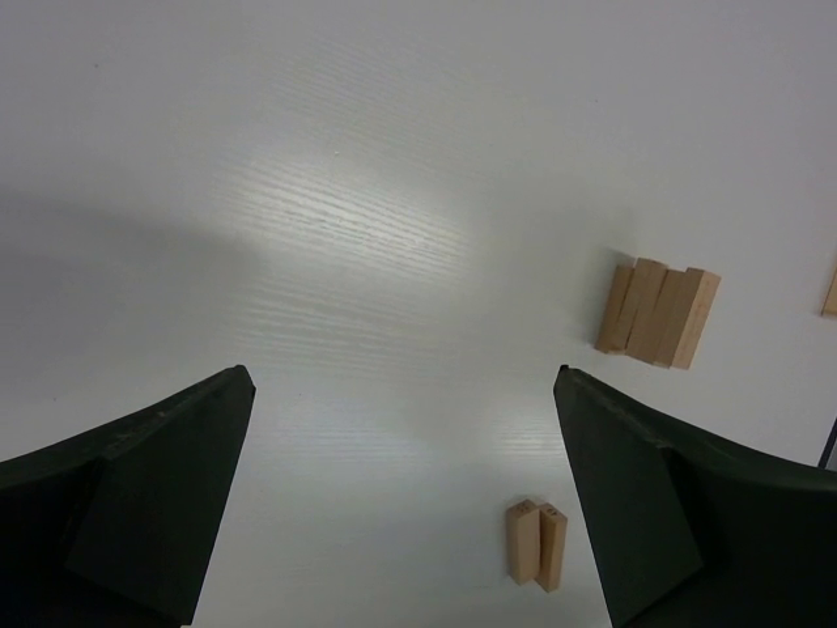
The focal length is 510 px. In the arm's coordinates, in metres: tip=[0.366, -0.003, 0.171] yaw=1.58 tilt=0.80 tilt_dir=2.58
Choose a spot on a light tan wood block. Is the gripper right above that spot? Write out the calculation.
Light tan wood block: pixel (646, 267)
Going straight down, the gripper lands at: (269, 294)
Gap right in the image ≈ 0.289 m
Gap up in the image ≈ -0.002 m
Image right, in the arm's axes = (cos(yaw), sin(yaw)) = (cos(1.58), sin(1.58)) = (-0.009, 1.000)
Image up, in the arm's axes = (-sin(yaw), cos(yaw)) = (-1.000, -0.009)
Move = gap right · image right + gap up · image up = 0.289 · (-0.009, 1.000) + (-0.002) · (-1.000, -0.009) = (-0.001, 0.289) m
New position = tip + move = (0.366, -0.003) + (-0.001, 0.289) = (0.365, 0.286) m
Length of the move = √((-0.001)² + 0.289²) = 0.289 m
Lined up (within 0.02 m)? 0.289 ≥ 0.02, so no
